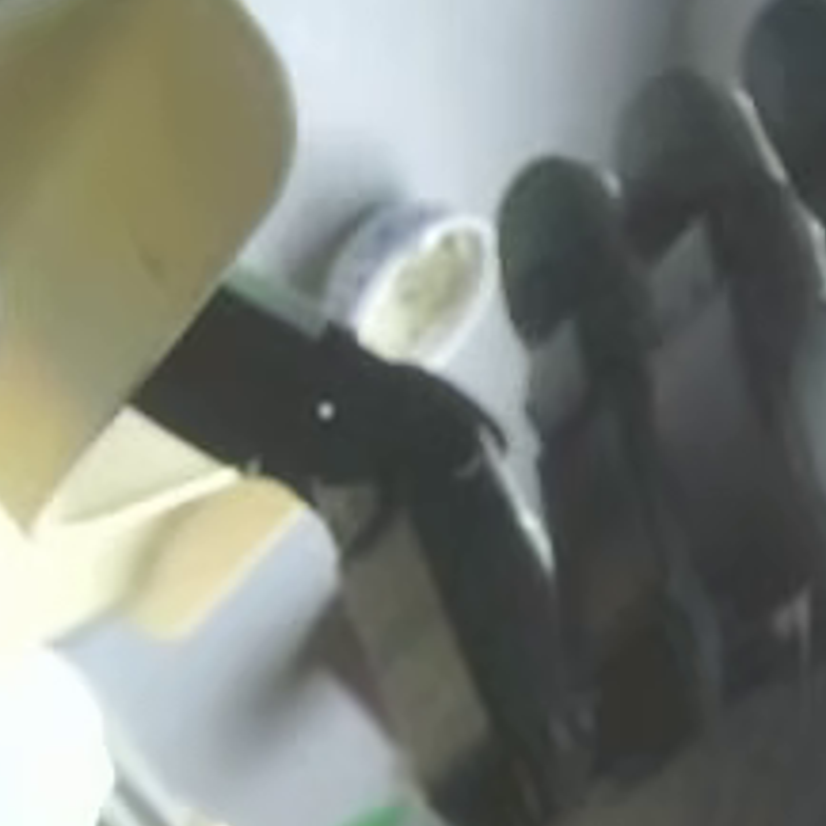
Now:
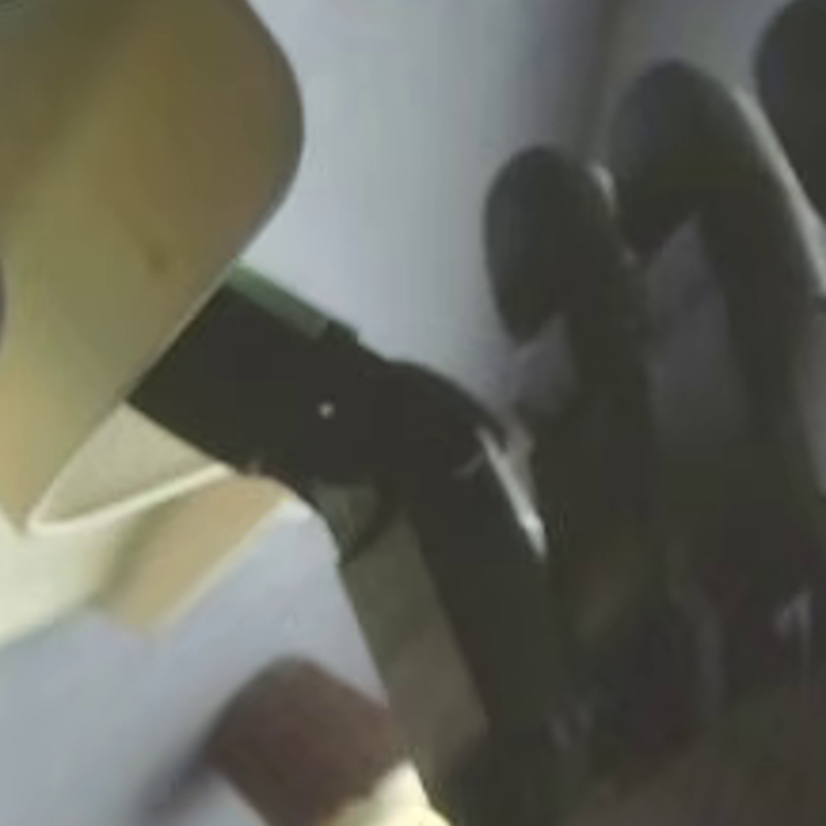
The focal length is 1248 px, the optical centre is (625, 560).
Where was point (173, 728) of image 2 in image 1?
[275, 623]
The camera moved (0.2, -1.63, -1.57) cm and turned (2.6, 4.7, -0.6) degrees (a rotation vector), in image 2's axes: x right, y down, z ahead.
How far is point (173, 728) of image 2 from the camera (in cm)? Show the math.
Same point in image 1: (275, 623)
Lens distortion: small
Without the rotation = (275, 623) rotated by (-2.6, -4.7, 0.6) degrees = (159, 678)
Disparity in y = 678 − 728 = -50 px
Pixels from centre = 678 − 560 = 118 px
Depth = (focal length × move down − pixels from centre × move ahead) ÷ disparity = (1248 × (-1.63) − 118 × (-1.57)) ÷ (-50) = (-2034.24 − (-185.26)) ÷ (-50) = -1848.98 ÷ (-50) = 37.0 cm
